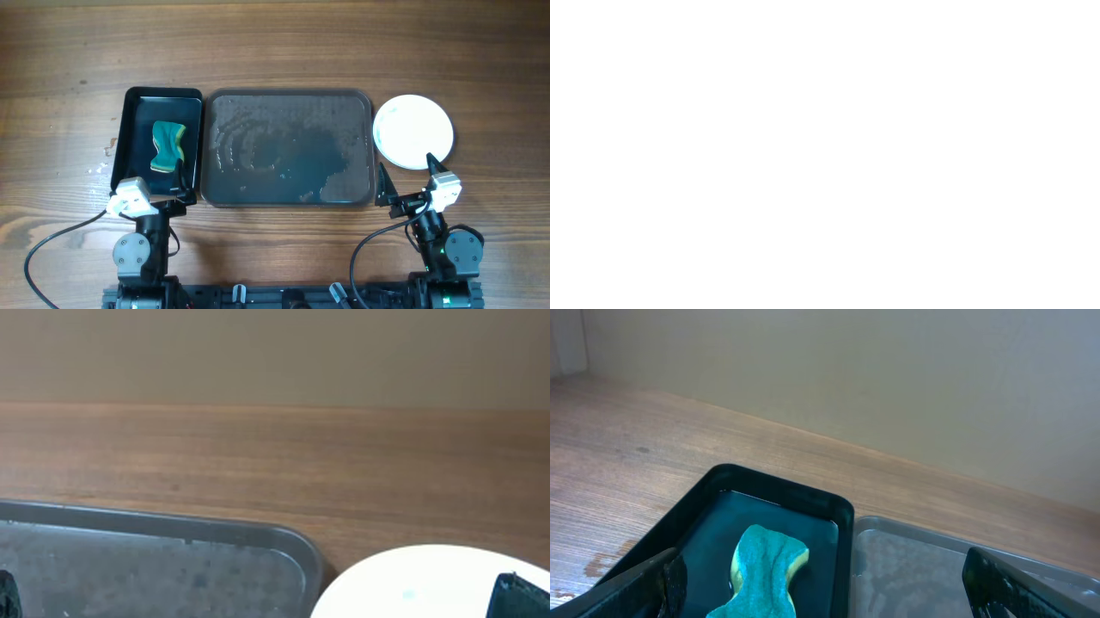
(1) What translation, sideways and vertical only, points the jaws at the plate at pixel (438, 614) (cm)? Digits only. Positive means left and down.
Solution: -11.6, 17.3
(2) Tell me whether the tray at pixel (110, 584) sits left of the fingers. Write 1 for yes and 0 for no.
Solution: 1
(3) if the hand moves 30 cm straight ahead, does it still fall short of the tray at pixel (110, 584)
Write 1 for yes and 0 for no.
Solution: 0
